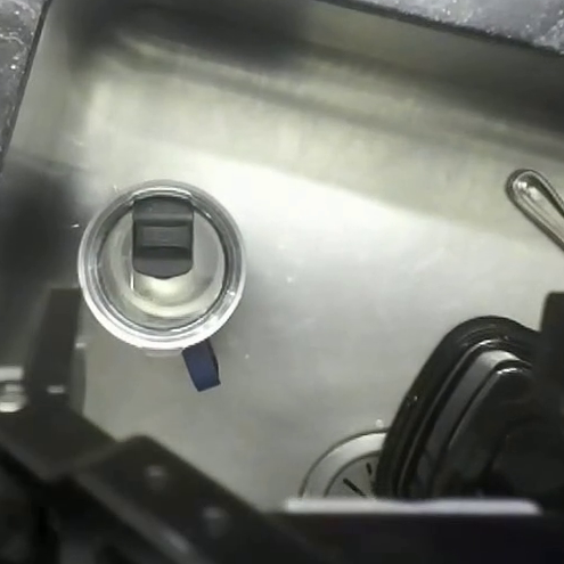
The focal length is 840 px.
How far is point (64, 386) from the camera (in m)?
0.13
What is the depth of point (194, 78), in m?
0.54
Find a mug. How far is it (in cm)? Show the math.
Location: (163, 267)
Edges: (102, 326), (222, 206)
Apparent size = √((222 − 102)² + (326 − 206)²) = 170 px
Actual size ≈ 8.8 cm
Distance = focal length × actual size / apparent size = 840 × 8.8 / 170 = 43.5 cm
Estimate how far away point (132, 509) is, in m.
0.09
